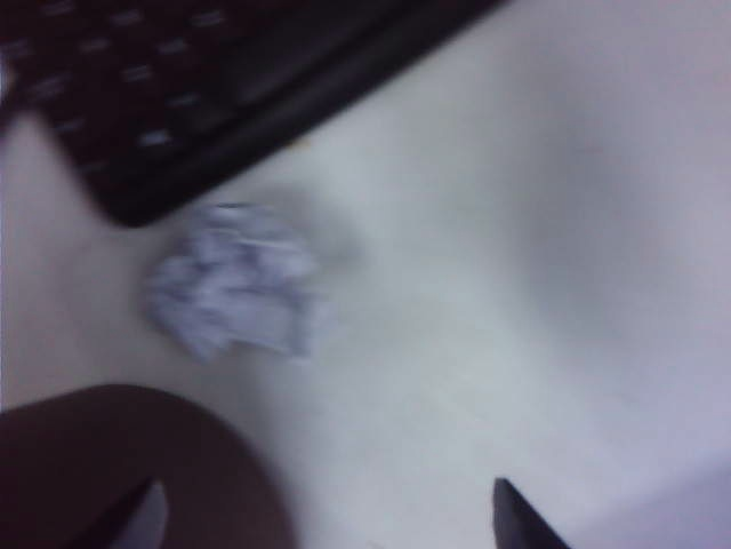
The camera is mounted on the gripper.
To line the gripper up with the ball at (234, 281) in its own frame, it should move 47 mm to the left and 22 mm down.
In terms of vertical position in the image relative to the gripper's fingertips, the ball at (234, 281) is further up.
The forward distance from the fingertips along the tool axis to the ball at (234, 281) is 113 mm.
